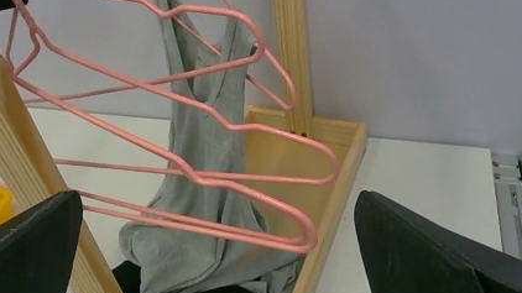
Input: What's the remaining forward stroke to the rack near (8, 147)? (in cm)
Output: I'd say 11.5 cm.
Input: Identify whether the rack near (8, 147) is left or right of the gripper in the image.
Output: Easy: left.
